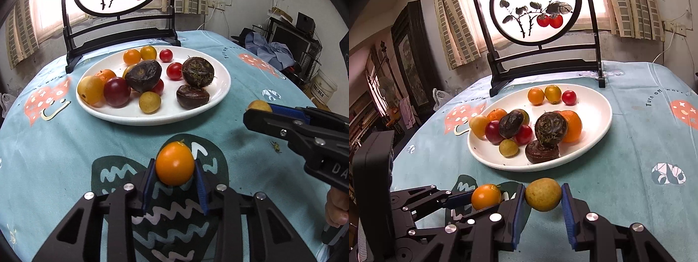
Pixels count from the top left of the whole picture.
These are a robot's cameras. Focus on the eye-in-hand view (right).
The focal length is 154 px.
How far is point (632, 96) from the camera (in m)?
0.28
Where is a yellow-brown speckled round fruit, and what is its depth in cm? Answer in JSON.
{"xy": [543, 194], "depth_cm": 10.7}
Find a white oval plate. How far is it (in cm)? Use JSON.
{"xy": [598, 116], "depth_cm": 24.5}
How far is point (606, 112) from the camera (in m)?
0.23
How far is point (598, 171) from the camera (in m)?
0.18
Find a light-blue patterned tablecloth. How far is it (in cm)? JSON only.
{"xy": [633, 161], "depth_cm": 17.3}
